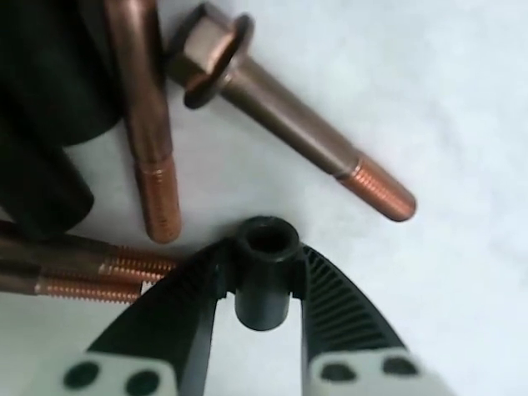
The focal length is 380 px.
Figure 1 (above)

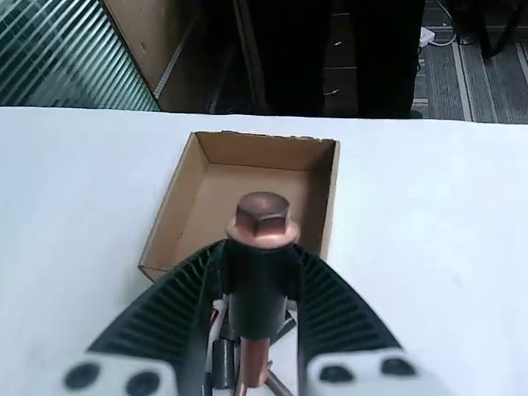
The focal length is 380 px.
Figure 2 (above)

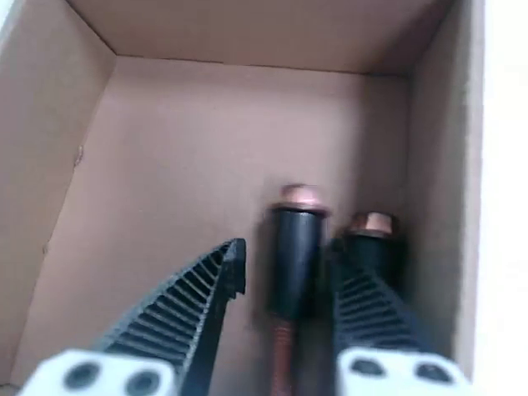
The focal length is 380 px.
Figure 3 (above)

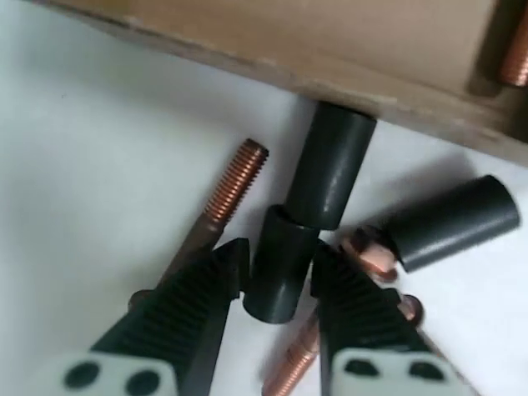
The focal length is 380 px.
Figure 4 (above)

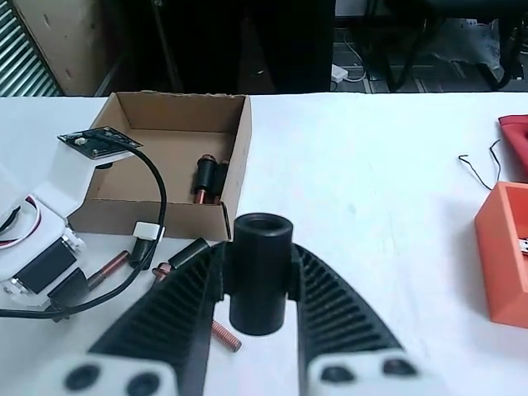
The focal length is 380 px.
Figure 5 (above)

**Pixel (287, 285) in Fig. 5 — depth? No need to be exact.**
14 cm

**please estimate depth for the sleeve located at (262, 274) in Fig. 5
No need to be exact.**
13 cm

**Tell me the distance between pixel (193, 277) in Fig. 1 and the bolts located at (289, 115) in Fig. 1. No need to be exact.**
5 cm

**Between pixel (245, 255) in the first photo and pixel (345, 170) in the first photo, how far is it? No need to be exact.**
4 cm

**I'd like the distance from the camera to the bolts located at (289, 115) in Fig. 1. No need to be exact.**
8 cm

